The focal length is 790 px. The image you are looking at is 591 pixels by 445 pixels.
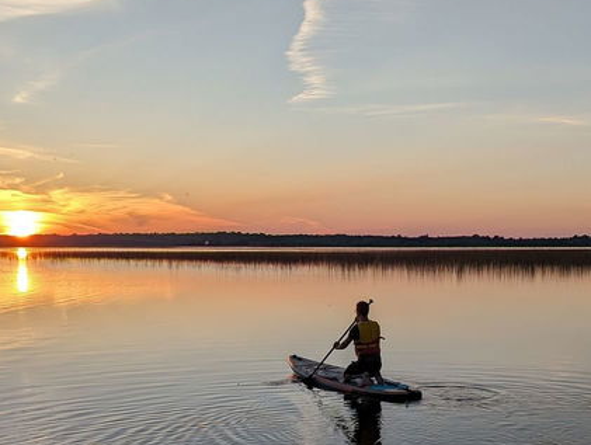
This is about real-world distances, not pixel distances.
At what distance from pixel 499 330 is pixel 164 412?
16720 mm

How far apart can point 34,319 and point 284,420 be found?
74.5 feet

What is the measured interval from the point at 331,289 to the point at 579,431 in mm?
36575

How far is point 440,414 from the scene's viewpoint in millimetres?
16254

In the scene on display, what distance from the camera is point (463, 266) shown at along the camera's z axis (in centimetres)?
7645

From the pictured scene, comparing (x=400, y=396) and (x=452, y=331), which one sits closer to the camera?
(x=400, y=396)

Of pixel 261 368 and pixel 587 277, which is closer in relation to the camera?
pixel 261 368

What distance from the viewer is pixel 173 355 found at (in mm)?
24687

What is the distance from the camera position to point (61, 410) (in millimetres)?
17056

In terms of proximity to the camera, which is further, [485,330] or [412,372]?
[485,330]

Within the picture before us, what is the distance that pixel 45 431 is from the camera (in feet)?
49.7

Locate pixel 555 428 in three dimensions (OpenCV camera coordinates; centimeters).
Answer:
(499, 396, 1453)

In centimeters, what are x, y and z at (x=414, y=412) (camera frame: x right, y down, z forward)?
(260, 414, 1674)

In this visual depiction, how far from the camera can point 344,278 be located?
61.1 metres

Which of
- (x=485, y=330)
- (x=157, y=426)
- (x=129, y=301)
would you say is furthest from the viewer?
(x=129, y=301)

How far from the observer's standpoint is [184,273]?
72.9m

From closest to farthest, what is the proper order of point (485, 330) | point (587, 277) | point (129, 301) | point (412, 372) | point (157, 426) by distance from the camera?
point (157, 426) < point (412, 372) < point (485, 330) < point (129, 301) < point (587, 277)

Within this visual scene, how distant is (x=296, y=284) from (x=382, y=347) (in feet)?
93.3

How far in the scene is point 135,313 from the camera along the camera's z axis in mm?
37782

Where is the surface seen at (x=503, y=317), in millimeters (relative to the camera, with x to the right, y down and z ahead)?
(9097, 4183, 33685)

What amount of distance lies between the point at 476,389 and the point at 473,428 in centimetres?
421

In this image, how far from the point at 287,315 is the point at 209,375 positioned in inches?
620

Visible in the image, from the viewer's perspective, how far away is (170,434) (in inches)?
588
